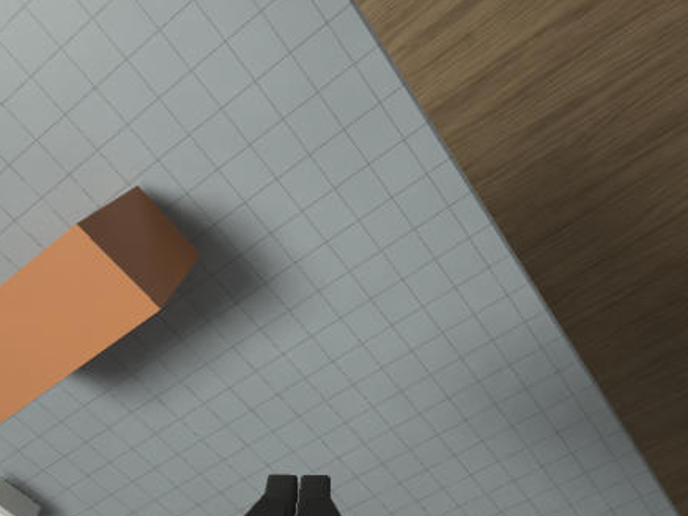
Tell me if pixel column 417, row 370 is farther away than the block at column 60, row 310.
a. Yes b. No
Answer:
a. Yes
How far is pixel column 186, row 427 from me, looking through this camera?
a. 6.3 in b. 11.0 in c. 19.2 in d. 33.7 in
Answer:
b. 11.0 in
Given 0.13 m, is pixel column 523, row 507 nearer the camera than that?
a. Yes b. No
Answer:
b. No
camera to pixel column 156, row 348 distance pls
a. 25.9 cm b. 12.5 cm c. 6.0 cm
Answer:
a. 25.9 cm
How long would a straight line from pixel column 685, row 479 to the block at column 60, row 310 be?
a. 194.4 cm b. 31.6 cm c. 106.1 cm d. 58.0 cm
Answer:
a. 194.4 cm
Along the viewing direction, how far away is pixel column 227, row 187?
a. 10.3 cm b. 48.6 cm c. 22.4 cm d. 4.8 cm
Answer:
c. 22.4 cm
